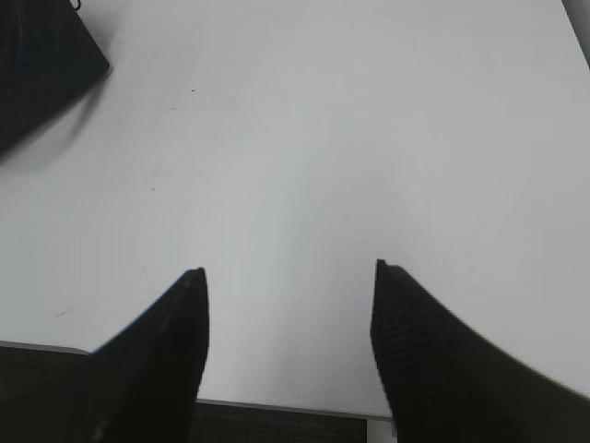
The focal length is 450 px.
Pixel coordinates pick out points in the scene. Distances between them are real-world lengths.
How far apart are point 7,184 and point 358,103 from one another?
33.0 cm

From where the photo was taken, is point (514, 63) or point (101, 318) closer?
point (101, 318)

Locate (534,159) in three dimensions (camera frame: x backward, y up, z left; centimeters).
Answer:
(-41.1, 4.1, -21.4)

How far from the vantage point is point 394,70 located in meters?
0.48

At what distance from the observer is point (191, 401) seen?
0.335 ft

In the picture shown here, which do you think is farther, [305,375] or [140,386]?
[305,375]

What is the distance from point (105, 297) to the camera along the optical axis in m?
0.34

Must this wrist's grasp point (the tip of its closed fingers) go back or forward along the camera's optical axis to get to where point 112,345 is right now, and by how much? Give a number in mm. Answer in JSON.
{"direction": "back", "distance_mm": 40}

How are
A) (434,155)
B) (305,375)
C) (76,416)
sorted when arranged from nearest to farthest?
(76,416) → (305,375) → (434,155)

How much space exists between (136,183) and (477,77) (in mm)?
355

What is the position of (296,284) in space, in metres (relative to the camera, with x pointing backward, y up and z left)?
(-0.347, -0.062, 0.000)

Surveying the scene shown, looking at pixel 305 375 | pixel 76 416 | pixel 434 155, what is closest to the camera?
pixel 76 416

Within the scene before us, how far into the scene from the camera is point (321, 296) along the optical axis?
0.34 meters

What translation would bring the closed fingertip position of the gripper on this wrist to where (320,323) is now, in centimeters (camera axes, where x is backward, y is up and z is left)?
(-20.9, -6.1, -1.8)

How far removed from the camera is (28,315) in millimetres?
332

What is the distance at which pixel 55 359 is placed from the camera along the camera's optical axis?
0.31 m

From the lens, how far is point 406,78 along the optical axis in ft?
1.56

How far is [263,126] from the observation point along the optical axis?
0.44 meters

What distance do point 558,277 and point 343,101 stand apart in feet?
0.81

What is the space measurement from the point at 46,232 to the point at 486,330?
349 mm

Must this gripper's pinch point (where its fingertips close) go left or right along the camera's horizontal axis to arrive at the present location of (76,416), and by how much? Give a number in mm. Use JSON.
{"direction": "left", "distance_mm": 28}

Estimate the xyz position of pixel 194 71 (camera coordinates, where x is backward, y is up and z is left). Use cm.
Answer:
(-48.5, 14.2, 11.0)

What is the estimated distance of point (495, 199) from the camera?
38.8 cm

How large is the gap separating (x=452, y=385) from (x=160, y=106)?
0.43 meters

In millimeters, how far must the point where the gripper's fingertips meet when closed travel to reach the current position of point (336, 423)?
219

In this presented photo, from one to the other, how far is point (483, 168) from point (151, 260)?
0.971 feet
